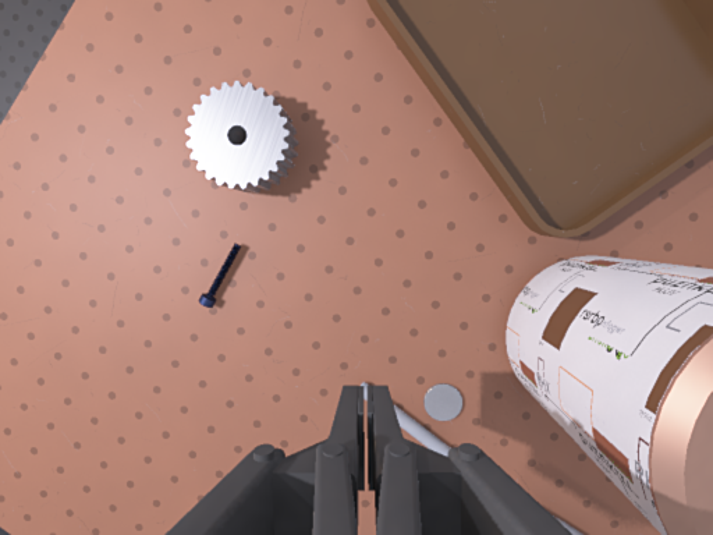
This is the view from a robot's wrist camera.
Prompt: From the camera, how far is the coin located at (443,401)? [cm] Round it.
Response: 20

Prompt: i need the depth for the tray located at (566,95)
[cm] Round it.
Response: 18

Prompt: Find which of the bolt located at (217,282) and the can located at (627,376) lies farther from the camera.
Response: bolt

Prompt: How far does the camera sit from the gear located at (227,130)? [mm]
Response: 172

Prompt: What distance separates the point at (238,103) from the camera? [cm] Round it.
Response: 17

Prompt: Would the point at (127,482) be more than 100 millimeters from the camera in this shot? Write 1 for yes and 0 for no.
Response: 1

